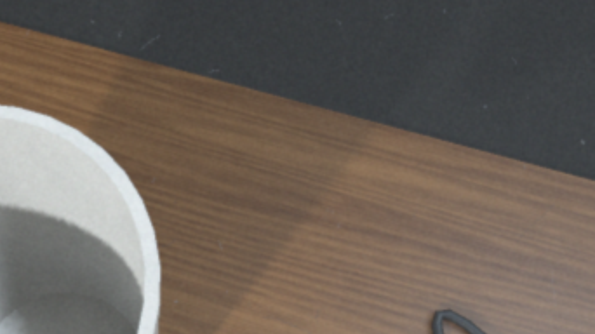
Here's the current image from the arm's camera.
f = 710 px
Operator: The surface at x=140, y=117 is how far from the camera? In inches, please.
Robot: 10.5 inches.
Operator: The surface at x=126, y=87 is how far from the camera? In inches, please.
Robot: 10.8 inches.
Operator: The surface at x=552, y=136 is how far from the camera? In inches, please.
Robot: 10.9 inches.
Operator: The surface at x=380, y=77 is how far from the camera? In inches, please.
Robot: 11.2 inches.
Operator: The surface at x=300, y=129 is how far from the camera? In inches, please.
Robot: 10.6 inches.
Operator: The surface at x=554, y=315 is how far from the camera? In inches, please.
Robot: 9.5 inches.
